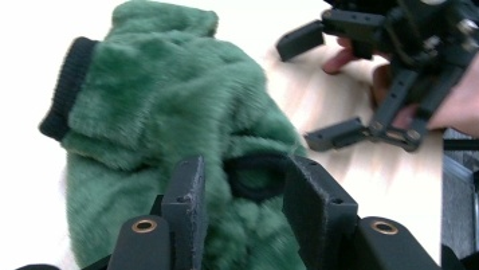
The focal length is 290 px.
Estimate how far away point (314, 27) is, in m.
0.240
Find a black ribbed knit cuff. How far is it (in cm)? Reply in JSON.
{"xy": [62, 86], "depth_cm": 13.6}
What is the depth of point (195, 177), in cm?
8.7
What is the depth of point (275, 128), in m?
0.150
